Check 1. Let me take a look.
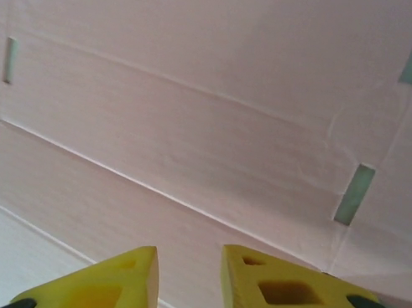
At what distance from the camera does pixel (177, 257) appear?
Its depth is about 132 mm.
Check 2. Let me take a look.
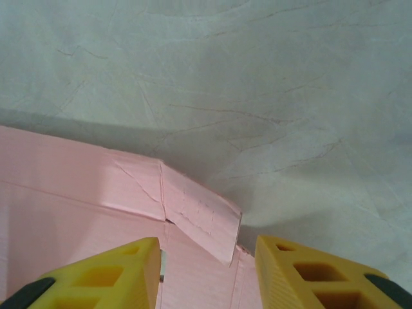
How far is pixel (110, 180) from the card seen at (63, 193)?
About 36 mm apart.
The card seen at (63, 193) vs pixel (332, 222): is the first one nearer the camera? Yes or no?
no
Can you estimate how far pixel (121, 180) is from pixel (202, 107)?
Best guess: 62 mm.
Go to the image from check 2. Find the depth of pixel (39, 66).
Depth: 147 mm.
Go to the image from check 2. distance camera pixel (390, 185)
I'd estimate 112 mm.
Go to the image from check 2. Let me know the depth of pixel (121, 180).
143 mm.
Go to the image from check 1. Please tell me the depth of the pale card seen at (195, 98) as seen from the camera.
116 mm from the camera.
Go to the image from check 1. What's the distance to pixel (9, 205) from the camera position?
158 mm or so.
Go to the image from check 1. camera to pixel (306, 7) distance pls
Approximately 99 mm.
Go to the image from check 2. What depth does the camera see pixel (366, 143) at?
The camera is 112 mm from pixel (366, 143).
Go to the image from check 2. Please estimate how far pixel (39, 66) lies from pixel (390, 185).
Best guess: 194 mm.
